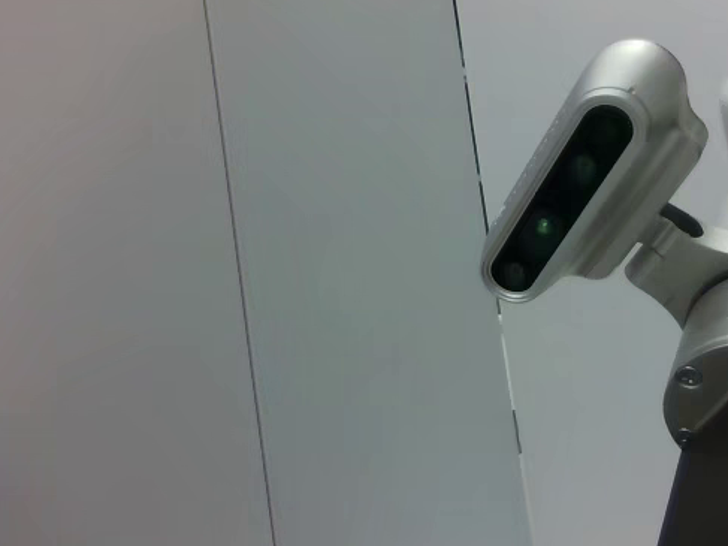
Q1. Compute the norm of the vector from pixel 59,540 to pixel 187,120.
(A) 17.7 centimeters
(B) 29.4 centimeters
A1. (B)

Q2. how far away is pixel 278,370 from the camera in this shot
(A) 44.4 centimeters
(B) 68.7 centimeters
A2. (B)

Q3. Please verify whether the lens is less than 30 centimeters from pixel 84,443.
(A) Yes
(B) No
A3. (B)

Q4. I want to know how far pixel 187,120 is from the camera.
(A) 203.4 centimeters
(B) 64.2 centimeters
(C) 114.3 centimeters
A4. (B)

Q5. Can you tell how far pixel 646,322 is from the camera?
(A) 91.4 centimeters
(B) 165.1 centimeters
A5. (A)

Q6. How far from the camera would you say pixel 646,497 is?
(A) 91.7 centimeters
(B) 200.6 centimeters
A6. (A)

